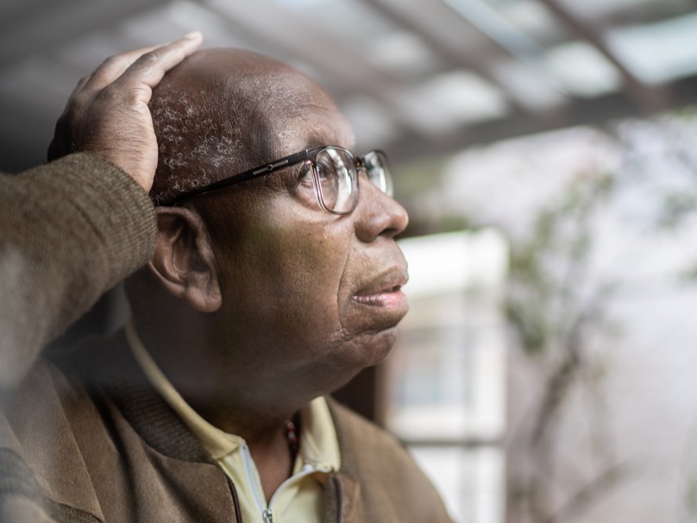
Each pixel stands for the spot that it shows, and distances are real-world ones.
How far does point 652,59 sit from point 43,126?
175 cm

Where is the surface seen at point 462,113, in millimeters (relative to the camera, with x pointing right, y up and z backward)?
(287, 372, -2221)

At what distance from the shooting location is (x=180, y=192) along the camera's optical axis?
0.93 metres

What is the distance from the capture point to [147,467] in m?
0.88

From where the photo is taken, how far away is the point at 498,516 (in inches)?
108

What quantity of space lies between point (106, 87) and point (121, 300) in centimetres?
22

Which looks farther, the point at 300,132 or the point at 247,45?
the point at 247,45

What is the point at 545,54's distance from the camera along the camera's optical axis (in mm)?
2312

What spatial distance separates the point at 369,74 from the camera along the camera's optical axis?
176cm

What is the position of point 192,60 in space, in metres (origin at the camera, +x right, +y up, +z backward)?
(-0.17, 0.22, -0.99)

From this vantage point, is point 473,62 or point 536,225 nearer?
point 473,62

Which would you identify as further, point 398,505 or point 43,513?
point 398,505

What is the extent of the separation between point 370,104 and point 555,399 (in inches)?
61.3

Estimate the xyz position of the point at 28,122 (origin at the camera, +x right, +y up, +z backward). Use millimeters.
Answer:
(-311, 135, -874)

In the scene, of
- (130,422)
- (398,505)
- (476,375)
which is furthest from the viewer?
(476,375)

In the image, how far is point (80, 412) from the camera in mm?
870

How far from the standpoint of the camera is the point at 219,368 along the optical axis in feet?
3.08

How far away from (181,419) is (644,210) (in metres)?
2.30

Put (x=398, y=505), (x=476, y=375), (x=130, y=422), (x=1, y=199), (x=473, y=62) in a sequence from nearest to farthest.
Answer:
1. (x=1, y=199)
2. (x=130, y=422)
3. (x=398, y=505)
4. (x=473, y=62)
5. (x=476, y=375)

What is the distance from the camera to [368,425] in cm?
121

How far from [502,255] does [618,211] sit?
1.34 feet

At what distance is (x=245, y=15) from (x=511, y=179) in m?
1.71

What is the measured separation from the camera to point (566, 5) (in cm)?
214
